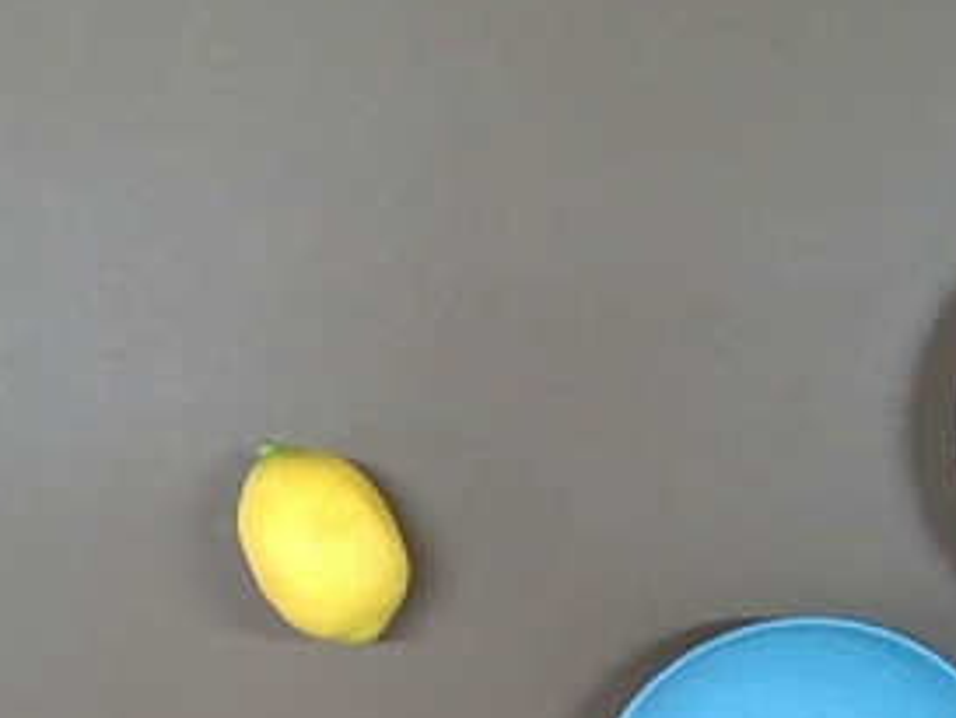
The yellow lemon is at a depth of 0.548 m.
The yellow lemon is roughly 0.067 m across.
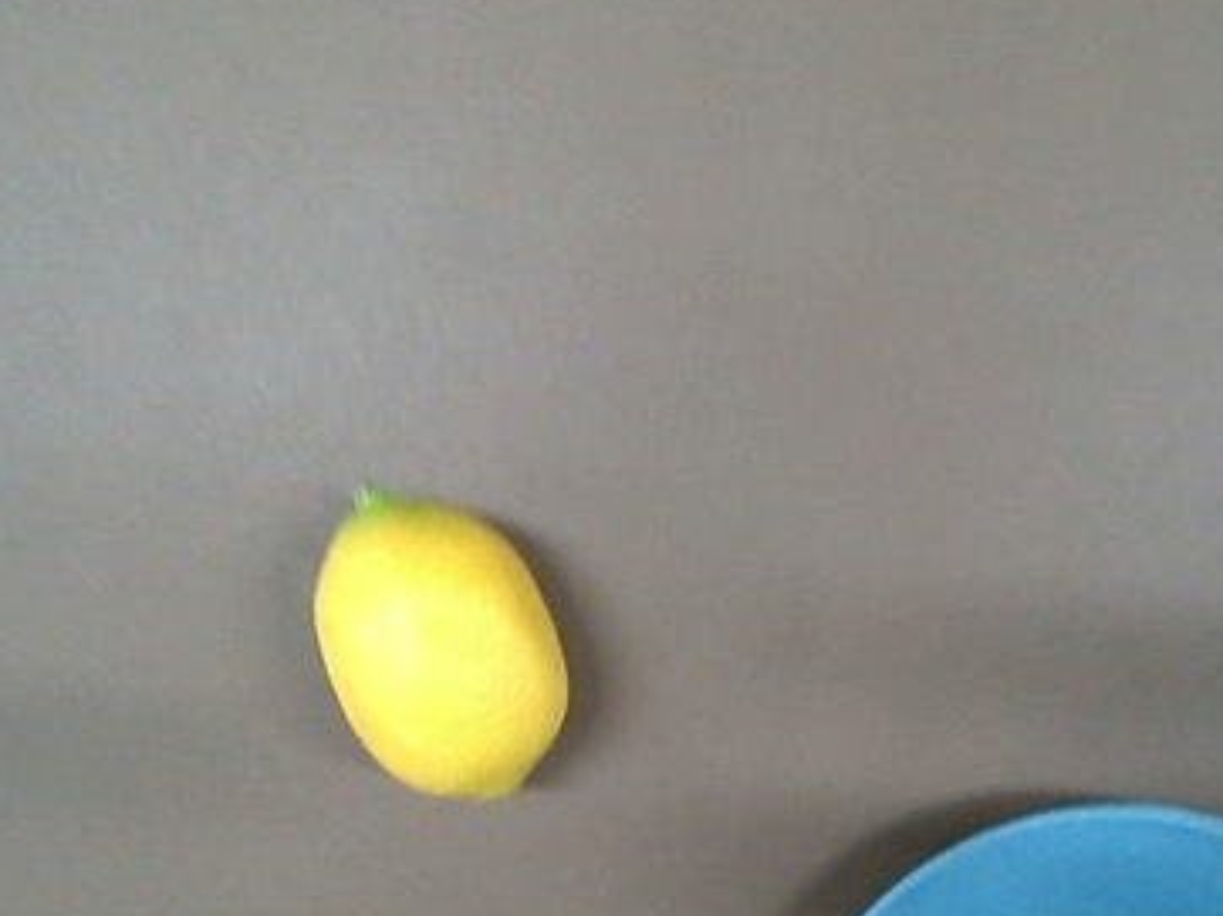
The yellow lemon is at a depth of 0.340 m.
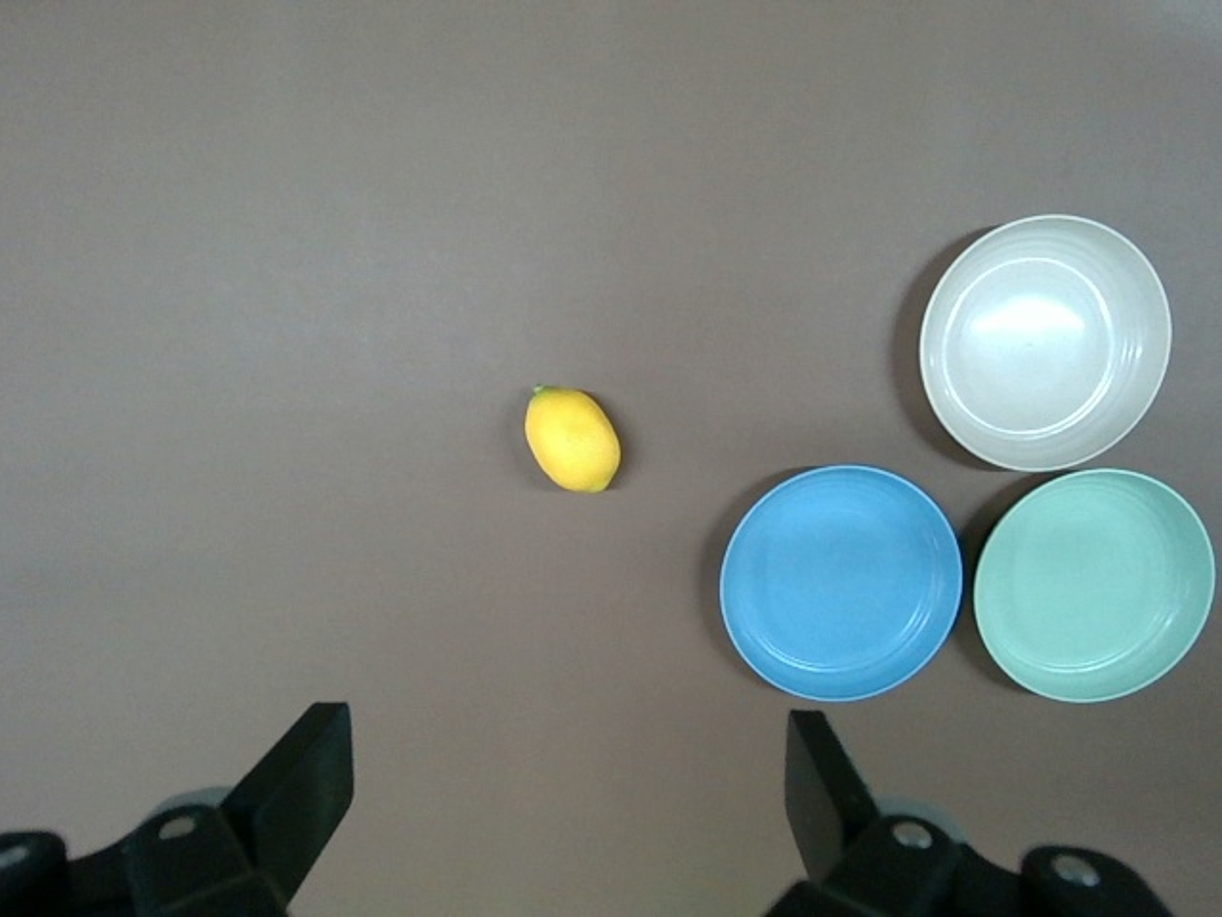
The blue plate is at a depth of 0.620 m.
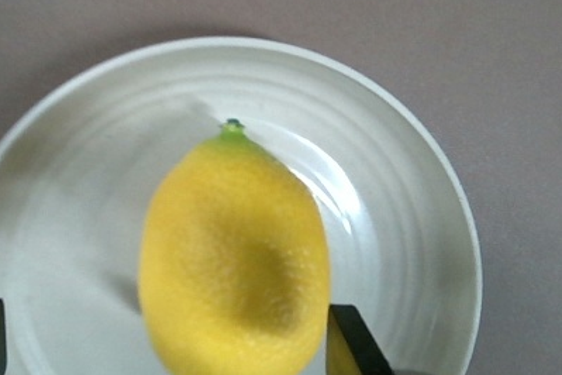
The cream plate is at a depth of 0.208 m.
